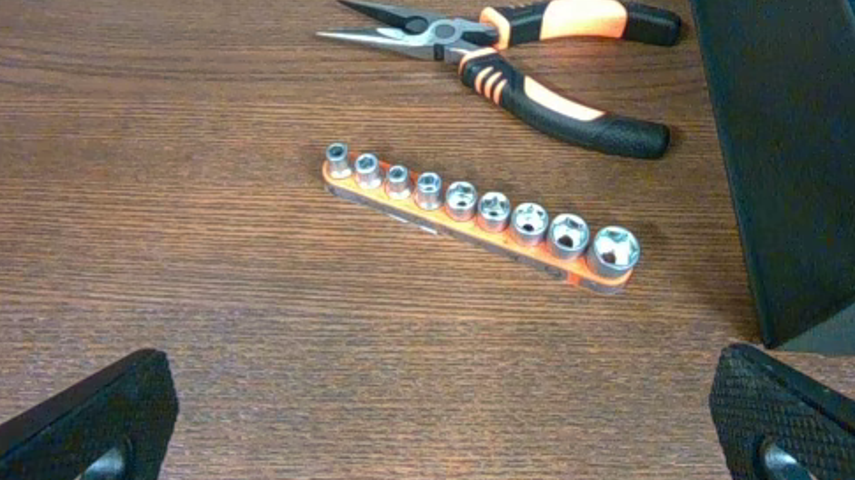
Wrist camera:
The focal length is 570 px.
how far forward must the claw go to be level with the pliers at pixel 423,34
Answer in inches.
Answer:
7.6
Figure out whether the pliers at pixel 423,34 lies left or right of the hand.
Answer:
left
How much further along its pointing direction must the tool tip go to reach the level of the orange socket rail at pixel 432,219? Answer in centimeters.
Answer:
11.5
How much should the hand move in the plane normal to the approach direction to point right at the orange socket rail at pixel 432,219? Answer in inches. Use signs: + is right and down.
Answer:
-0.2, 1.5
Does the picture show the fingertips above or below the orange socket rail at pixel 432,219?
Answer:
below
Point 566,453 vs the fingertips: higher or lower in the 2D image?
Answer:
lower
